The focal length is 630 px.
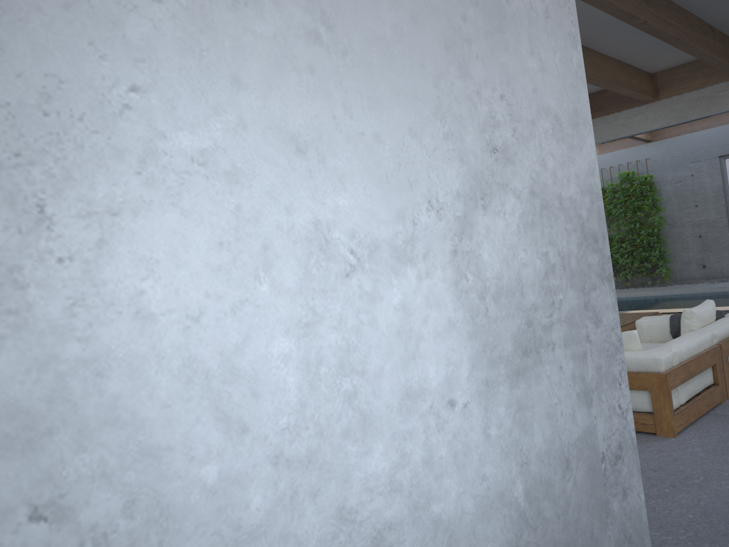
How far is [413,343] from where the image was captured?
1250 mm

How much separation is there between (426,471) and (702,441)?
338cm

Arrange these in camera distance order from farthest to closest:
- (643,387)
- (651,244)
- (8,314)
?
(651,244) → (643,387) → (8,314)

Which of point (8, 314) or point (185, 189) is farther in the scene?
point (185, 189)

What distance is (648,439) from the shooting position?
409 centimetres

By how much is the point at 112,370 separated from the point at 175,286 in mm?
147

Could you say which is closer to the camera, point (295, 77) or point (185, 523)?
point (185, 523)

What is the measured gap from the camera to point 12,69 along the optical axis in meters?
0.80

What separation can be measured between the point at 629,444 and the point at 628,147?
1347 cm

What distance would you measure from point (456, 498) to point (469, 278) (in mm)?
462

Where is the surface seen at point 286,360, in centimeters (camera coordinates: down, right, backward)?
(14, -13, -105)

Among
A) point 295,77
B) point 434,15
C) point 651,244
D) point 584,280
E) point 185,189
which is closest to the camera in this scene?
point 185,189

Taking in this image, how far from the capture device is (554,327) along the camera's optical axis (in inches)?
62.8

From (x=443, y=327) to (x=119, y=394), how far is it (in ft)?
2.22

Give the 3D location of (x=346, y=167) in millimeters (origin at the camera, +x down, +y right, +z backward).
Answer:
(-197, -34, -1171)

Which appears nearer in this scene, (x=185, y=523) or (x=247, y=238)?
(x=185, y=523)

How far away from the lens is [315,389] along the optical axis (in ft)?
3.55

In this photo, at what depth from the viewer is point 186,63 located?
3.18 feet

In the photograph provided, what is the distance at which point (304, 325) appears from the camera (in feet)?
3.53

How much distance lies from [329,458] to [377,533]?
18cm

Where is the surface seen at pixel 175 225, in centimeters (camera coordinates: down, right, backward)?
(-7, -28, -93)

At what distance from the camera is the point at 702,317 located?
5030 millimetres

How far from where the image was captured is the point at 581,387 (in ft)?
5.45
